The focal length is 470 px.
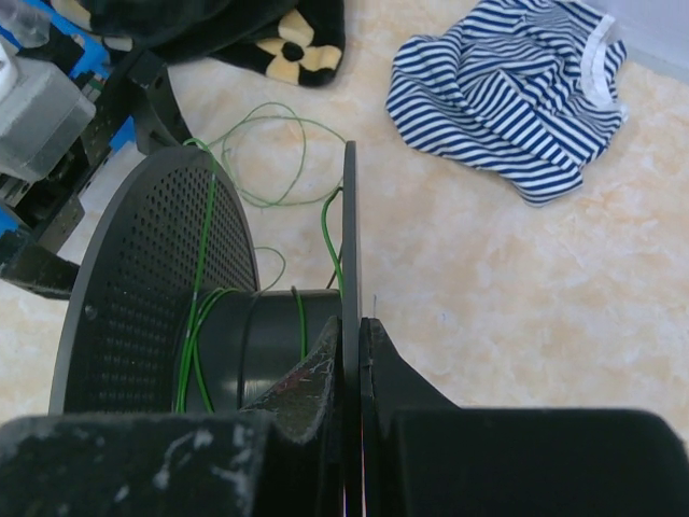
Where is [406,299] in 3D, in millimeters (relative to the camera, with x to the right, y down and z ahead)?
(60, 40, 446)

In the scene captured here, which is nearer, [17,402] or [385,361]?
[385,361]

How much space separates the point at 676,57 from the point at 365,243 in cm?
40.2

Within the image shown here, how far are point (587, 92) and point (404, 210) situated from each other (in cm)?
22.5

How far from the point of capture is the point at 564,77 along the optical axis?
1.493 feet

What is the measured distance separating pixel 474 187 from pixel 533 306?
132 millimetres

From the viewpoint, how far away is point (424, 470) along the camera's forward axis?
3.1cm

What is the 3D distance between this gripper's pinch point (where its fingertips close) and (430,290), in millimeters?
308

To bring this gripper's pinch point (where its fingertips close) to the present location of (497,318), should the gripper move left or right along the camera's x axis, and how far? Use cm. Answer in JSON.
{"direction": "right", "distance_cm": 14.1}

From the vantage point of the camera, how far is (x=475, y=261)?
0.449 metres

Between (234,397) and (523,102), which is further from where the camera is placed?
(523,102)

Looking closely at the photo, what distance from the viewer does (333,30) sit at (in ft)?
1.670

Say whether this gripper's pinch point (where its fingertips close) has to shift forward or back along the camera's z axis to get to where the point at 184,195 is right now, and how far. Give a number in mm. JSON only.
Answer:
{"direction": "forward", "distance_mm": 19}

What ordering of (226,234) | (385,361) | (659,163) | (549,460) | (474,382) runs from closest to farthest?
(549,460), (385,361), (226,234), (474,382), (659,163)

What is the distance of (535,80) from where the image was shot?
44.1 centimetres

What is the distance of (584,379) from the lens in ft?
1.345

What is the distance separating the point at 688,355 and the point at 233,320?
0.432 meters

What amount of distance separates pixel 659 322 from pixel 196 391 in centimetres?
43.0

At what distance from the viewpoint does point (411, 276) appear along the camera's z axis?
0.452m

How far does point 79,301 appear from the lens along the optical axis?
11.3 cm

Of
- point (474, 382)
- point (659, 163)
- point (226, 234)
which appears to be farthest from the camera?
point (659, 163)

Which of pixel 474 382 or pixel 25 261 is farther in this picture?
pixel 474 382

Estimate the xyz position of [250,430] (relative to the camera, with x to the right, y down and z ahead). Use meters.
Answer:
(-0.007, 0.012, 0.033)

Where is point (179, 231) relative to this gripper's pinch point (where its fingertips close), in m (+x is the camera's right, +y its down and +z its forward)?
(-0.061, -0.031, 0.014)

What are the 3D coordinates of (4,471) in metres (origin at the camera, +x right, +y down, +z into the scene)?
(-0.023, 0.014, 0.032)

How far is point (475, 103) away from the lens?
456 mm

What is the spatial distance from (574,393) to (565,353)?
3.6 cm
